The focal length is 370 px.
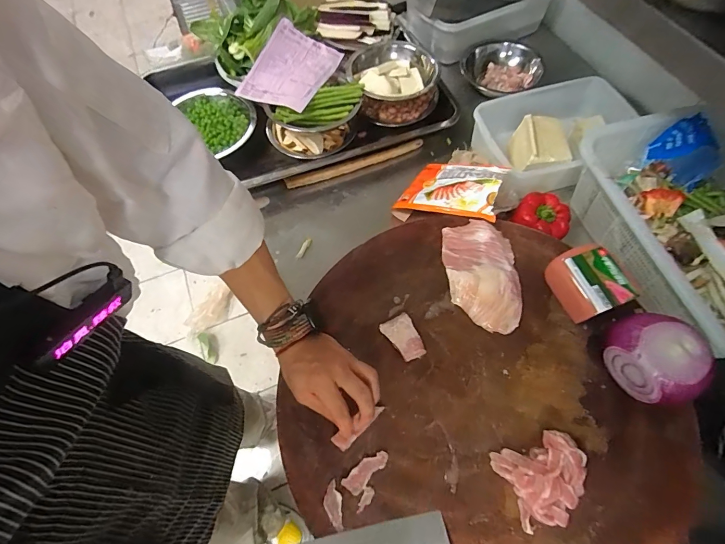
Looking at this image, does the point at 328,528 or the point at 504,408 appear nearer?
the point at 328,528

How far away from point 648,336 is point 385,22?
70.7 cm

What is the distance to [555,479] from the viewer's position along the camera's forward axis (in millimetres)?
384

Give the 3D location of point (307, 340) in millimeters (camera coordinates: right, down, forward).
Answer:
(-65, 81, 438)

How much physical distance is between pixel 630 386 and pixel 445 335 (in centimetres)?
21.2

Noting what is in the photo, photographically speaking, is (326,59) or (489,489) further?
(326,59)

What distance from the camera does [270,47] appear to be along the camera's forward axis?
2.186 feet

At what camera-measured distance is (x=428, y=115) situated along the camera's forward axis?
72.3cm

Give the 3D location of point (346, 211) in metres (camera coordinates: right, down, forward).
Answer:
(-0.029, -0.112, 0.681)

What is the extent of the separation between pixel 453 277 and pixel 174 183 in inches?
13.78

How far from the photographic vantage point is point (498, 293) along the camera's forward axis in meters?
0.48

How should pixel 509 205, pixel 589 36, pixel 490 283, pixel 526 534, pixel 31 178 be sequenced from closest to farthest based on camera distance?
pixel 31 178 → pixel 526 534 → pixel 490 283 → pixel 509 205 → pixel 589 36

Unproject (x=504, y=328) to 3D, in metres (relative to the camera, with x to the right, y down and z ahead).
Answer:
(0.183, 0.073, 0.475)

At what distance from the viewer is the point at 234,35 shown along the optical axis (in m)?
0.68

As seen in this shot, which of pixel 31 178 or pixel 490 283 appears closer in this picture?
pixel 31 178

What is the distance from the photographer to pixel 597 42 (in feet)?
2.71

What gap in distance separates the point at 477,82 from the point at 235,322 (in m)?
1.09

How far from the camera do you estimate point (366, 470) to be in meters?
0.41

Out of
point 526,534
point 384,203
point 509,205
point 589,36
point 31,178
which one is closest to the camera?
point 31,178

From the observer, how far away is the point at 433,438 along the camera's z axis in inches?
16.88

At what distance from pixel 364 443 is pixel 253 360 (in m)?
0.96

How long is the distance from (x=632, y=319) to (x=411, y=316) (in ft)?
0.84

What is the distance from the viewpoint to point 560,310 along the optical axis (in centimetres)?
48.2
